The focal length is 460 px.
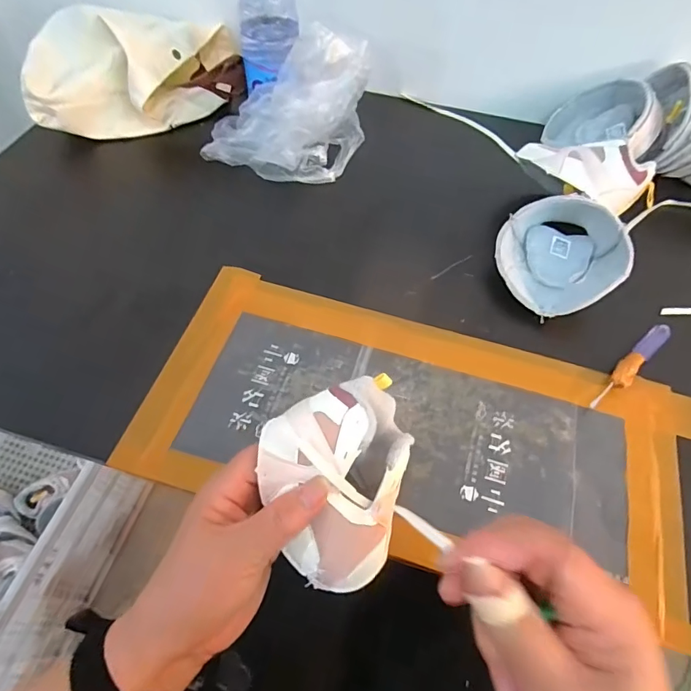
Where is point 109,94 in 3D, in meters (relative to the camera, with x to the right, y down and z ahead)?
(-0.290, -0.309, 0.563)

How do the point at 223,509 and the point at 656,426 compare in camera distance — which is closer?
the point at 223,509

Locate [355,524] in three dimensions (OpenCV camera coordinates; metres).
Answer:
(0.006, 0.111, 0.284)

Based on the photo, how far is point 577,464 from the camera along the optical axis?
0.369m

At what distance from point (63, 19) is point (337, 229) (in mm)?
428

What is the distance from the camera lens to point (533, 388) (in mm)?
405

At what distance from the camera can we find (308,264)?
61.5 cm

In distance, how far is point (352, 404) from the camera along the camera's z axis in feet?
0.946

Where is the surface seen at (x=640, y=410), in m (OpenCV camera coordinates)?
(0.257, 0.056, 0.398)

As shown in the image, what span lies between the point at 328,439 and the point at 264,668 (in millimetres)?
276

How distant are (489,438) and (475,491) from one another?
47mm

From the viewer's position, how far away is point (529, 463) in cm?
36.6

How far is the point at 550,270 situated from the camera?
0.464m

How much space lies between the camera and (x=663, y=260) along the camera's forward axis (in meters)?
0.495

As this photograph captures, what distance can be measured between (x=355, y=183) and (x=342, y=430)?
0.430 meters

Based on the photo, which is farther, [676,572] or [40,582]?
[40,582]

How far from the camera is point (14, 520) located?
95.7cm

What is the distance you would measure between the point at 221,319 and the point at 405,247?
1.017 feet

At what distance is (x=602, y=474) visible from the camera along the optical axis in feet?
1.195

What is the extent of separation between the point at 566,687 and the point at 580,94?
658 mm

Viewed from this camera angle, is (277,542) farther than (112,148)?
No

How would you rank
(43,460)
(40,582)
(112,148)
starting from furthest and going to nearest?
1. (43,460)
2. (40,582)
3. (112,148)

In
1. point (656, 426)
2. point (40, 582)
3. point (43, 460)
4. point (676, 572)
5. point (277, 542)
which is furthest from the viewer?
point (43, 460)
